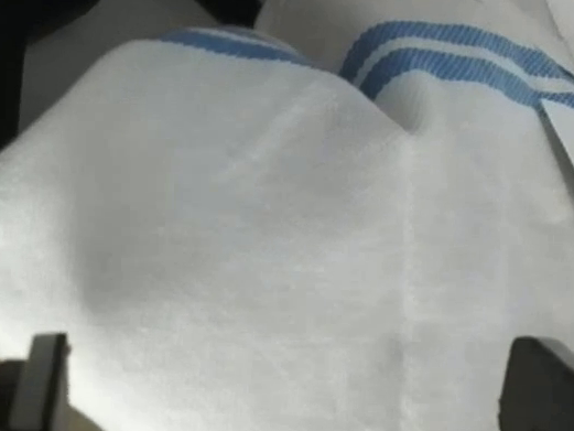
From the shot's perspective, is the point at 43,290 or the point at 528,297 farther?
the point at 528,297

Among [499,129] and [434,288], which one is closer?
[434,288]

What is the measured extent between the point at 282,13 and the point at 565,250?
140 mm

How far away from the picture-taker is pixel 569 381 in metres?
0.150

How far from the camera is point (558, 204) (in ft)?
0.802

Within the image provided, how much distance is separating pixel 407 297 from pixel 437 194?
31mm

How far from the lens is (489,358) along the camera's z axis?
0.211 m

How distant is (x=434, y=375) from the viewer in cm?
20.2

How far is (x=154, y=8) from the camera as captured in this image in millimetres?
577

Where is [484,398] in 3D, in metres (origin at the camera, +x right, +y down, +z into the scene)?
(0.047, 0.045, 0.207)

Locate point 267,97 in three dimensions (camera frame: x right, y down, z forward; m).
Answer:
(-0.006, -0.030, 0.209)

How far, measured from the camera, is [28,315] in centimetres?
17.6

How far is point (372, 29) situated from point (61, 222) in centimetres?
14.0

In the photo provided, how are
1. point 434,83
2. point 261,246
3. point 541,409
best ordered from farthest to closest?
point 434,83 > point 261,246 > point 541,409

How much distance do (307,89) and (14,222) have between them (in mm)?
84

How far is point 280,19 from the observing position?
1.039 feet

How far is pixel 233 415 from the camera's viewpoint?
0.603 ft

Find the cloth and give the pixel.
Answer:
[261,238]
